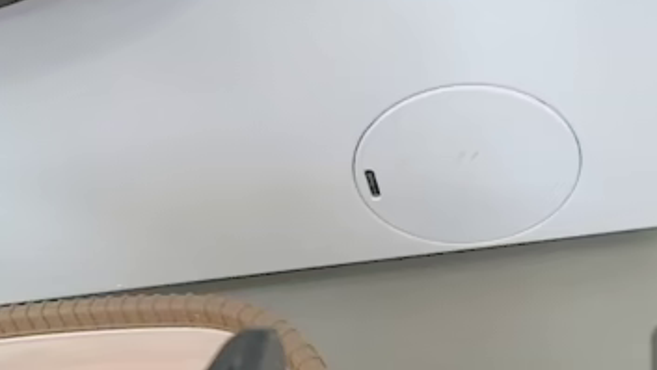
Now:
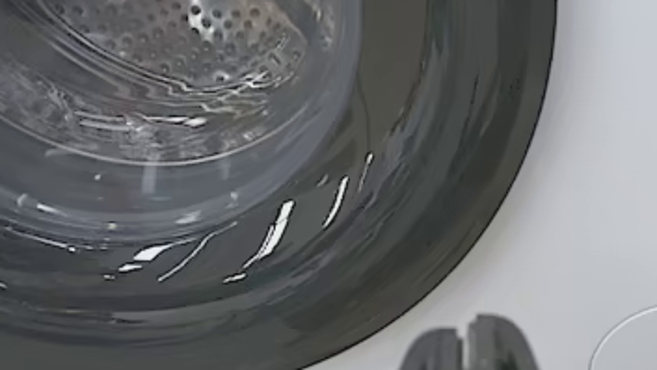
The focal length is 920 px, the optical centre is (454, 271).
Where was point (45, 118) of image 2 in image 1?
out of view
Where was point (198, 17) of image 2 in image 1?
out of view
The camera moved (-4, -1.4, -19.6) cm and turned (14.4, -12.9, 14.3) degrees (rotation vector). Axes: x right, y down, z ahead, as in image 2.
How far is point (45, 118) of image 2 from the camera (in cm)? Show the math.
In image 1: out of view, so can't triangulate
Estimated depth ≈ 56.1 cm
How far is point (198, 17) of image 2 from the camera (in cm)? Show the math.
In image 1: out of view, so can't triangulate
Estimated depth ≈ 52.9 cm
